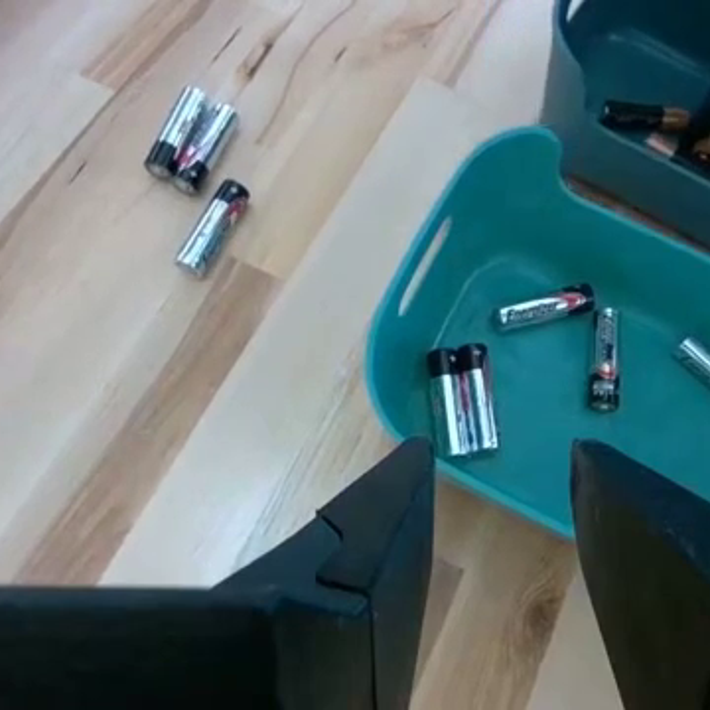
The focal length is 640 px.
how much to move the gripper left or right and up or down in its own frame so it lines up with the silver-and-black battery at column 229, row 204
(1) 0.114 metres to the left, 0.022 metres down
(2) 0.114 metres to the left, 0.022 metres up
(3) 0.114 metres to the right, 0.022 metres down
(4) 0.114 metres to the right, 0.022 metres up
2
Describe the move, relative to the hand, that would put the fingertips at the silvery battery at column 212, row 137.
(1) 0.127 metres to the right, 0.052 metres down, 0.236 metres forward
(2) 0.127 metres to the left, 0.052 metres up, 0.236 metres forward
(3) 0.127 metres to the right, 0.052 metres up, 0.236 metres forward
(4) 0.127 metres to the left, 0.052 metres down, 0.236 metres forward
2
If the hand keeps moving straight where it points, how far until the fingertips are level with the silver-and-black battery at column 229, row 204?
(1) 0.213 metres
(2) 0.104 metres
1
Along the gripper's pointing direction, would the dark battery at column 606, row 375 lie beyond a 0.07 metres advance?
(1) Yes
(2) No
1
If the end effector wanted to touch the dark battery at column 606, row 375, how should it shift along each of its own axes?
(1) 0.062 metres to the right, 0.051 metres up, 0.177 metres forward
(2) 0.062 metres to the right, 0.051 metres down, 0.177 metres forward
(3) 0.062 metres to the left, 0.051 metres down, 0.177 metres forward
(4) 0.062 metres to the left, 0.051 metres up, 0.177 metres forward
2
